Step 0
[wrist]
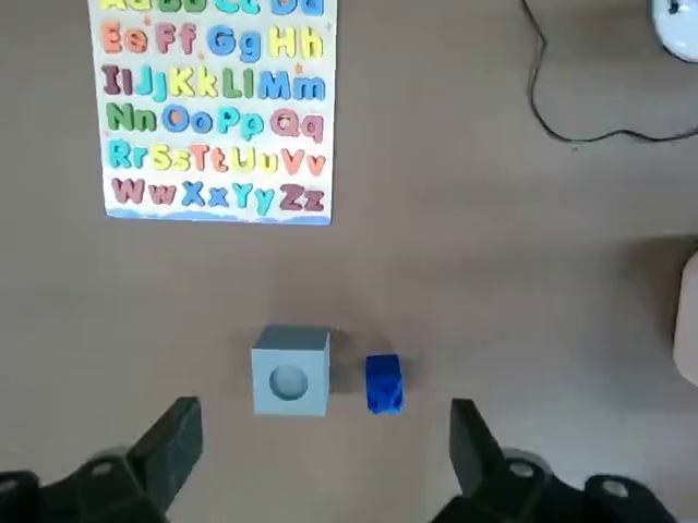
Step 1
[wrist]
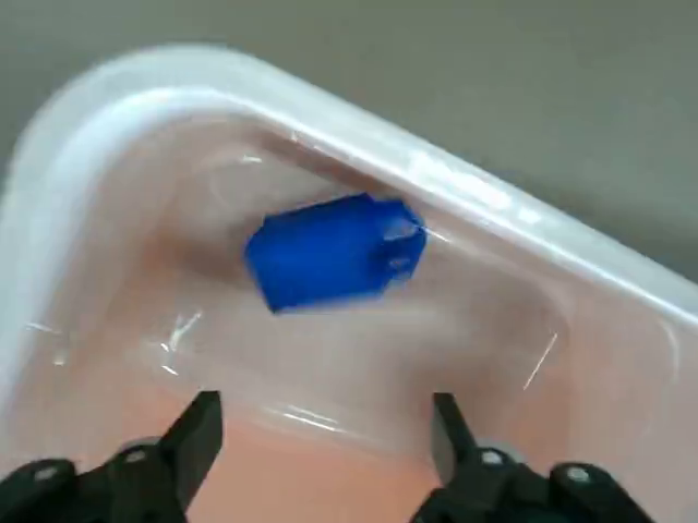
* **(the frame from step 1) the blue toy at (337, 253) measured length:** 11 cm
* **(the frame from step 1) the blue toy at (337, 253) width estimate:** 6 cm
